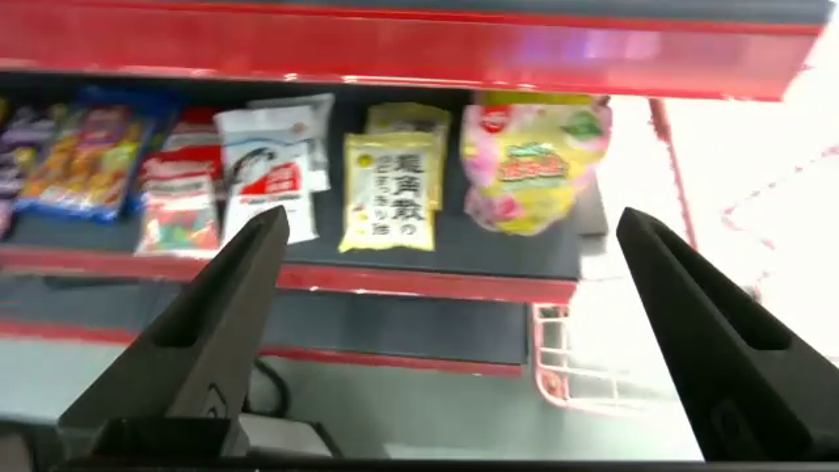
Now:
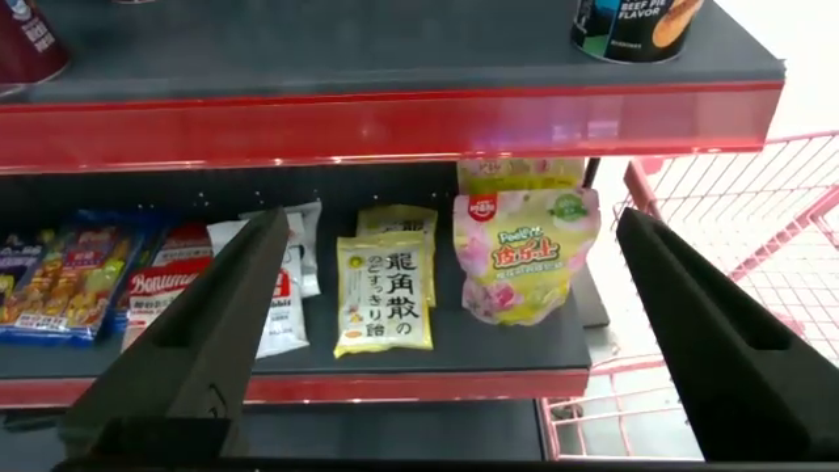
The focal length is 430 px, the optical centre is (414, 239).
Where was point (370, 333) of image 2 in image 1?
[375, 232]
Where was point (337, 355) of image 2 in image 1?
[343, 250]
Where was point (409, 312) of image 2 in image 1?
[414, 214]
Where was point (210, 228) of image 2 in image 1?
[219, 117]
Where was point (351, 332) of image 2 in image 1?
[357, 229]
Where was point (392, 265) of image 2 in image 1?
[400, 167]
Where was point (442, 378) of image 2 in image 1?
[440, 278]
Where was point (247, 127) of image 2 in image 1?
[255, 37]
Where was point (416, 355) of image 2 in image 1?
[418, 255]
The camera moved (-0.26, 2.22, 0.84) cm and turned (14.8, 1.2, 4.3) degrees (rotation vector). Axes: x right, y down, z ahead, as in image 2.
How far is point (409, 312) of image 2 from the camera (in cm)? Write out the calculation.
Same point in image 1: (414, 214)
Lens distortion: small
Without the rotation = (414, 214) rotated by (-14.8, -1.2, -4.3) degrees = (407, 327)
Parallax in y = 327 - 312 = 15 px
Pixels from centre = 327 - 239 = 88 px
Depth = (focal length * move down - pixels from centre * move ahead) / parallax = (430 * 2.22 - 88 * 0.84) / 15 = (954.6 - 73.92) / 15 = 880.68 / 15 = 58.7 cm
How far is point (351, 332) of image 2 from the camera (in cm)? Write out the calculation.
Same point in image 1: (357, 229)
Lens distortion: small
Without the rotation = (357, 229) rotated by (-14.8, -1.2, -4.3) degrees = (350, 347)
Parallax in y = 347 - 332 = 15 px
Pixels from centre = 347 - 239 = 108 px
Depth = (focal length * move down - pixels from centre * move ahead) / parallax = (430 * 2.22 - 108 * 0.84) / 15 = (954.6 - 90.72) / 15 = 863.88 / 15 = 57.6 cm
